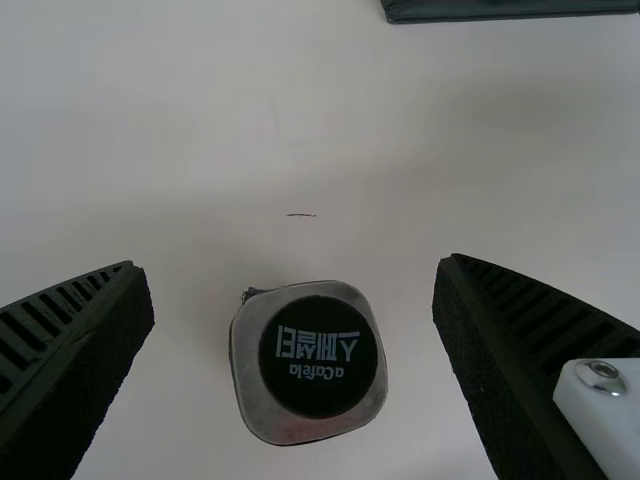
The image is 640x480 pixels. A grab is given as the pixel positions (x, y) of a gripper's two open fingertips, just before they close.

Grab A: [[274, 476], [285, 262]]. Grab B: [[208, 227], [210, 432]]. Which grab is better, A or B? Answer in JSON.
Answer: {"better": "A", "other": "slips"}

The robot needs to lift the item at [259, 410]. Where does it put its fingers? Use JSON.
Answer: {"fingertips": [[207, 376], [395, 344]]}

